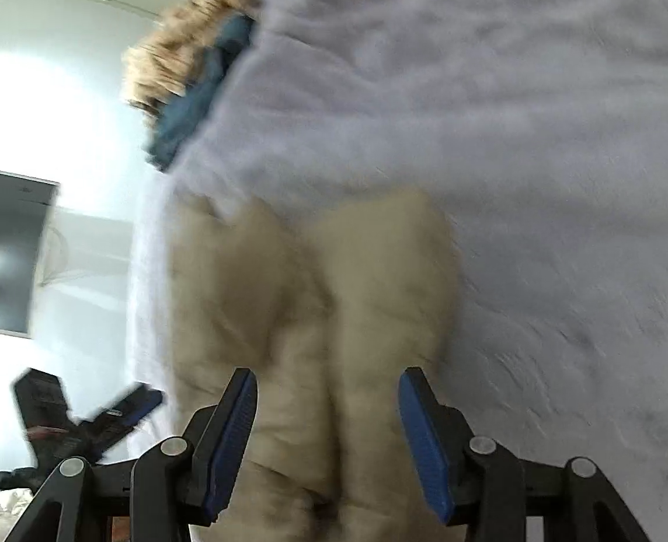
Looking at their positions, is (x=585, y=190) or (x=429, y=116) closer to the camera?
(x=585, y=190)

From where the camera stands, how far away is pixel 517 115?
0.776 ft

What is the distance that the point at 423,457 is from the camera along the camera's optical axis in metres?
0.086

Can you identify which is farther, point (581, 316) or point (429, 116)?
point (429, 116)

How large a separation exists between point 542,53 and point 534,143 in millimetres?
104

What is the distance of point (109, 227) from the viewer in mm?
1540

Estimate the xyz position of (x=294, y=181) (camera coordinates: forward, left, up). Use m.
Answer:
(0.381, 0.043, 0.097)

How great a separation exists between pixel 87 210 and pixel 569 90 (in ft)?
6.211

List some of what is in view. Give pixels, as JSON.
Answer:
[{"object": "dark screen", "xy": [3, 251]}, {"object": "jacket", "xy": [329, 356]}]

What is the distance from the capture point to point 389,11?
38.3cm

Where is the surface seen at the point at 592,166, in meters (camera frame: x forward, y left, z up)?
(0.187, -0.172, 0.072)

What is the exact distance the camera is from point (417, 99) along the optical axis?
31.7 centimetres

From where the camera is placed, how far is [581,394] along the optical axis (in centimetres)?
15.6

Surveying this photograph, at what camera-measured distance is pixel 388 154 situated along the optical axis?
30.8cm

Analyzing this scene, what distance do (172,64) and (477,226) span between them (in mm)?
1023

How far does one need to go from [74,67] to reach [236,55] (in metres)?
1.857

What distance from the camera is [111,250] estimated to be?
1516 mm
